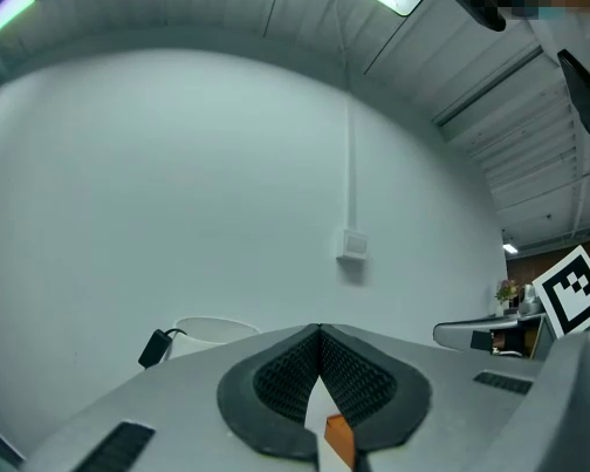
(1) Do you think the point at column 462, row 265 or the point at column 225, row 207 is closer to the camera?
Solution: the point at column 225, row 207
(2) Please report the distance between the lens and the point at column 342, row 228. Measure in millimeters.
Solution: 506 mm
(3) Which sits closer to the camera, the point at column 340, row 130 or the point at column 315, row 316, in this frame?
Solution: the point at column 315, row 316
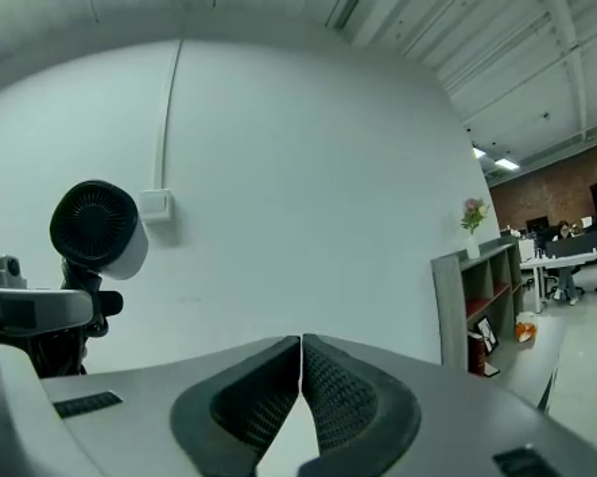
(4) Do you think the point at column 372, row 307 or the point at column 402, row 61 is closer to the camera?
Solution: the point at column 372, row 307
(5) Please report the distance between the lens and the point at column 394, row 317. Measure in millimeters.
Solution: 707 mm
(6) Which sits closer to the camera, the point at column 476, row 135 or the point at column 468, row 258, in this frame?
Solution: the point at column 468, row 258
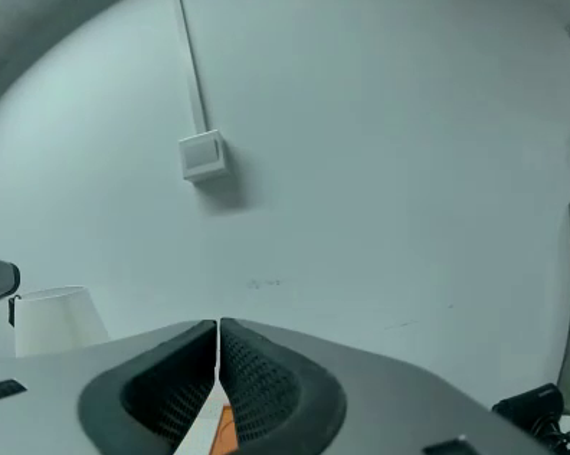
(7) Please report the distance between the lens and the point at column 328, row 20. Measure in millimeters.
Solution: 440 mm
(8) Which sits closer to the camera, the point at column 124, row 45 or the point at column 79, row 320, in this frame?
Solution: the point at column 79, row 320
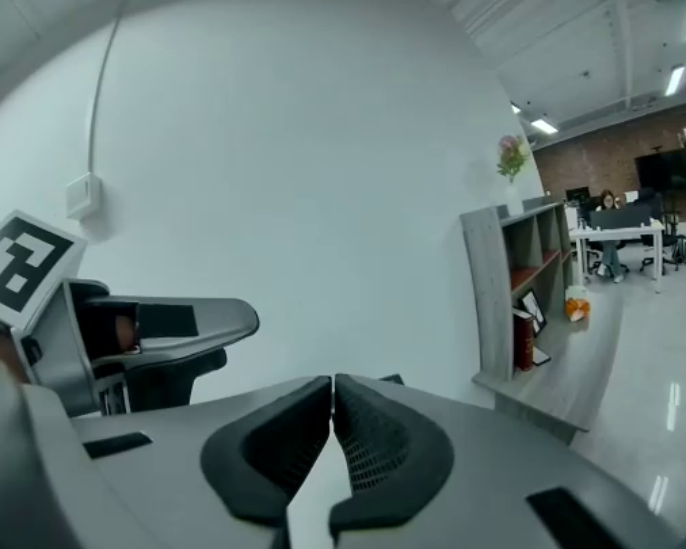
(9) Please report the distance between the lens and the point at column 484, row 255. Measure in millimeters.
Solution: 588 mm
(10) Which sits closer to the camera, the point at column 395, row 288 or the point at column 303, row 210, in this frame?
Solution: the point at column 303, row 210
